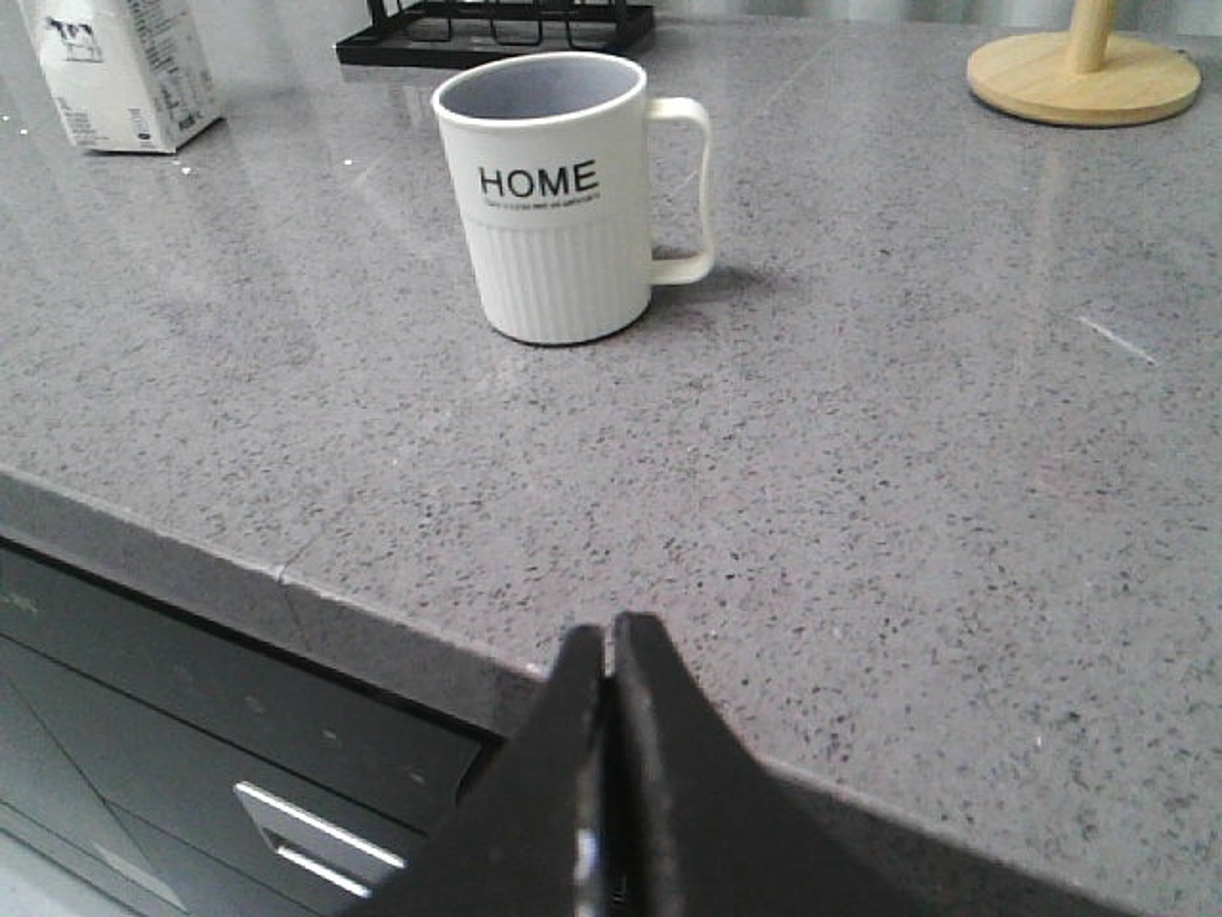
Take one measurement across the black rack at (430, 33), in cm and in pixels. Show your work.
Actual size ≈ 24.5 cm
Edge pixels: (352, 34), (644, 34)
Apparent size = 644 − 352 = 292 px
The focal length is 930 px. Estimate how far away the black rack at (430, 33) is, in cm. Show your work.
Depth = focal length × actual size ÷ apparent size = 930 × 24.5 ÷ 292 = 78.0 cm
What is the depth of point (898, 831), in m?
0.212
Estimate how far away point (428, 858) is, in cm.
6.9
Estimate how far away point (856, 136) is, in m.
0.527
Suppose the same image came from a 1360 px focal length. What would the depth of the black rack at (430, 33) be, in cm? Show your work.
Depth = focal length × actual size ÷ apparent size = 1360 × 24.5 ÷ 292 = 114.1 cm
